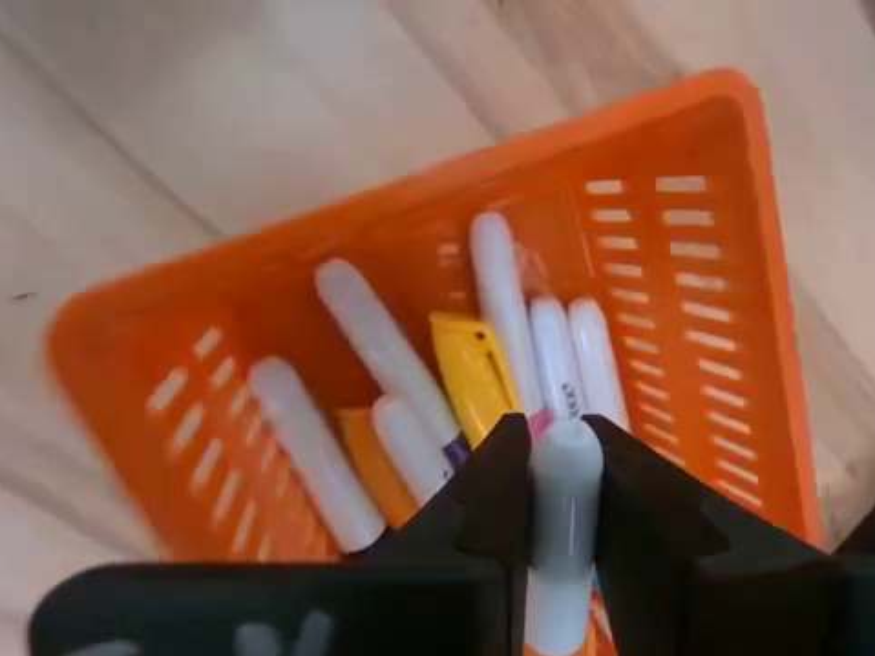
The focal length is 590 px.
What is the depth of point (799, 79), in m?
0.17
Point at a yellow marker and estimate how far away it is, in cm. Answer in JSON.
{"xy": [472, 362], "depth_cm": 14.0}
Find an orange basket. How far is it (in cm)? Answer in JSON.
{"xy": [631, 190], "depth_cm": 13.0}
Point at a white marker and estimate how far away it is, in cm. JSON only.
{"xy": [355, 523], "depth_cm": 14.3}
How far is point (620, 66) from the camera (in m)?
0.15
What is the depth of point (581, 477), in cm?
8.4
